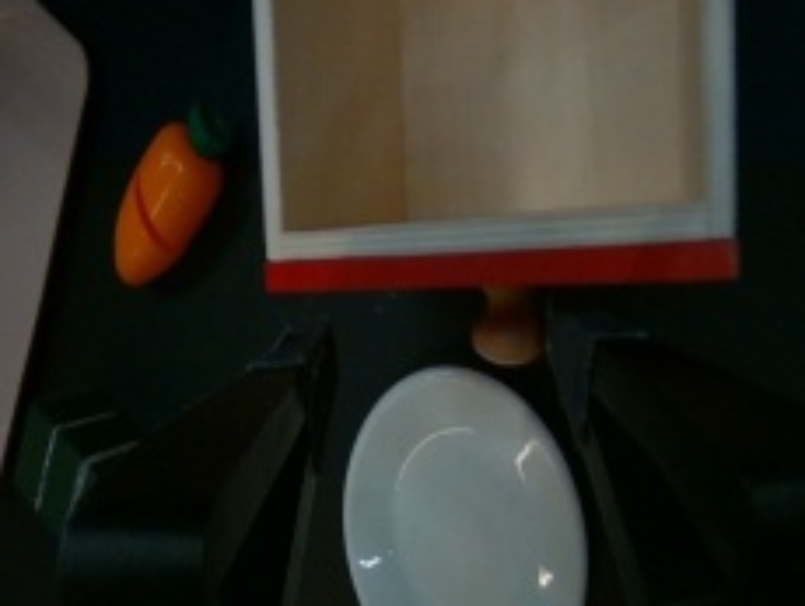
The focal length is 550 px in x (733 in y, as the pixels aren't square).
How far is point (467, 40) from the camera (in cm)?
20.1
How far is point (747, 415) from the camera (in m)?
0.083
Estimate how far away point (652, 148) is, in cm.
17.5
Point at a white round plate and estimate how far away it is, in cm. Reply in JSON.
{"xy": [474, 527], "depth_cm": 20.0}
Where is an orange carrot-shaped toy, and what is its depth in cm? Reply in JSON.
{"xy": [173, 197], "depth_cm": 23.5}
